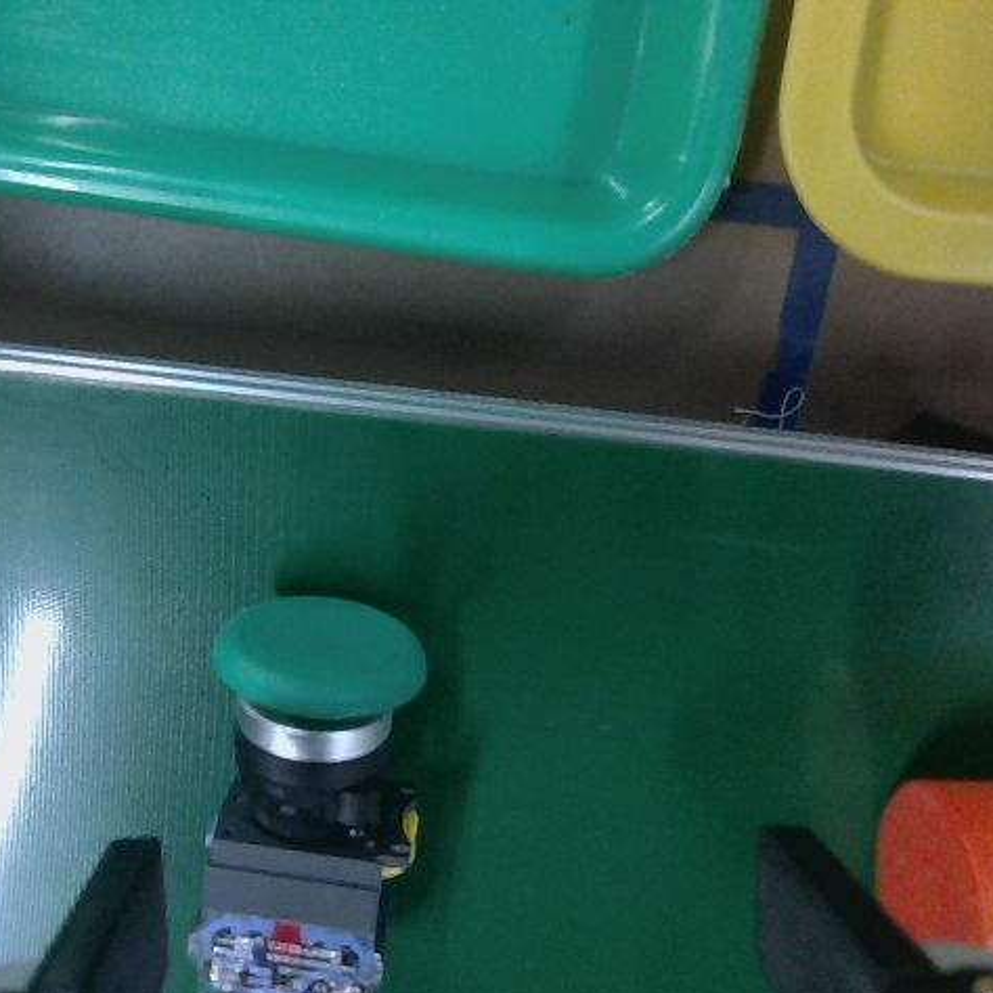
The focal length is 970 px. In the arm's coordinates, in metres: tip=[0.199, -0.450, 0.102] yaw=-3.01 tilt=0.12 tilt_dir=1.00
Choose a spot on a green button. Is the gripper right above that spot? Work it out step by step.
Green button: pixel (309, 658)
Going straight down, the gripper lands at: (454, 750)
Gap right in the image ≈ -0.024 m
Gap up in the image ≈ 0.028 m
Image right, in the arm's axes = (cos(yaw), sin(yaw)) = (cos(-3.01), sin(-3.01)) = (-0.991, -0.131)
Image up, in the arm's axes = (-sin(yaw), cos(yaw)) = (0.131, -0.991)
Move = gap right × image right + gap up × image up = -0.024 × (-0.991, -0.131) + 0.028 × (0.131, -0.991) = (0.027, -0.025) m
Target = tip + move = (0.199, -0.450) + (0.027, -0.025) = (0.226, -0.475) m
Length of the move = √(0.027² + (-0.025)²) = 0.037 m
Lined up (within 0.02 m)? 0.037 ≥ 0.02, so no
